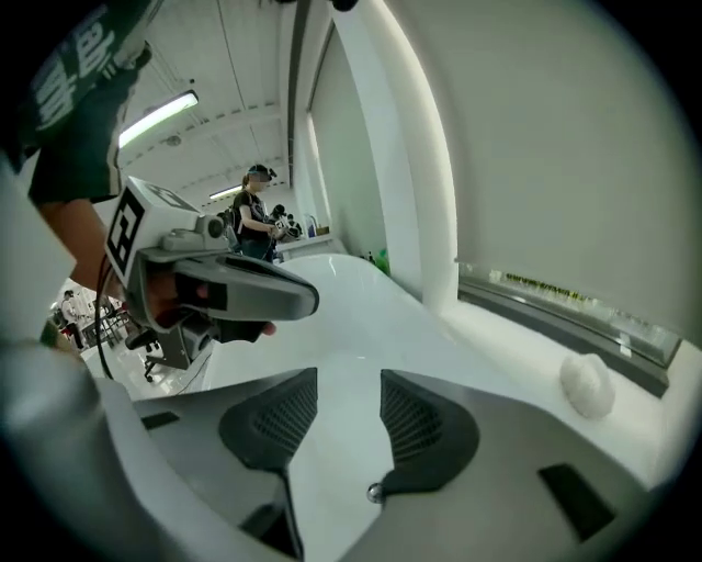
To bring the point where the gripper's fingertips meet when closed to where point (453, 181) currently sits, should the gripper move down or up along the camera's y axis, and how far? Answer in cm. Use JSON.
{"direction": "up", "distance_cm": 39.4}

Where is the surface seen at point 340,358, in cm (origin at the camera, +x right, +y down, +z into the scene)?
(-5.9, 36.9, 80.3)

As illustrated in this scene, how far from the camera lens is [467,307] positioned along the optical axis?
56.3cm

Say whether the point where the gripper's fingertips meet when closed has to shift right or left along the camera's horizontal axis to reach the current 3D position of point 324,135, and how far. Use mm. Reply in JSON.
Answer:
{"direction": "left", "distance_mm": 269}

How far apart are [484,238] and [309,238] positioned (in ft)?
3.620

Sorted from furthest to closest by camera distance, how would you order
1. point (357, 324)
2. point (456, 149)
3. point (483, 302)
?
point (357, 324)
point (483, 302)
point (456, 149)

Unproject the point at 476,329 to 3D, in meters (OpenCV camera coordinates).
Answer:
(0.417, 0.148, 0.472)

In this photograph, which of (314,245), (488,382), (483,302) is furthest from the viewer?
(314,245)

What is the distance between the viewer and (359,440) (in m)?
0.471

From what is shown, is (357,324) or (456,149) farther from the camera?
(357,324)

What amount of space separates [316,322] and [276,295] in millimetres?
772

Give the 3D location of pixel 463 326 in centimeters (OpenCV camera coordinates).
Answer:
(39.0, 14.3, 51.2)

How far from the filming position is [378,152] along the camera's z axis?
0.498 m

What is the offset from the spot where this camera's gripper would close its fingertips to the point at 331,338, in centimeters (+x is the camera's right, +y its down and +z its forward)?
(-9.9, 22.3, 73.4)

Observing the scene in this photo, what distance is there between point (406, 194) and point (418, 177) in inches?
2.54

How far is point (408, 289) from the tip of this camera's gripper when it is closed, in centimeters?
54.5

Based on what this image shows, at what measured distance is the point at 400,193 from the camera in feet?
1.589

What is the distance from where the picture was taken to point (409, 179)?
0.427m

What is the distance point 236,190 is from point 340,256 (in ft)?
12.711

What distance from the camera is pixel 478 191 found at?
374mm

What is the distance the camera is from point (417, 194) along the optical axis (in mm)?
436

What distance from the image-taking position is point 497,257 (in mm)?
381

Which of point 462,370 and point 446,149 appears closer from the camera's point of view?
point 462,370

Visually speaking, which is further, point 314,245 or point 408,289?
point 314,245

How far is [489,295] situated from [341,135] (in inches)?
55.25

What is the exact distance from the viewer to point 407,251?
1.807 ft

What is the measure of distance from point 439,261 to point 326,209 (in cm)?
165.7
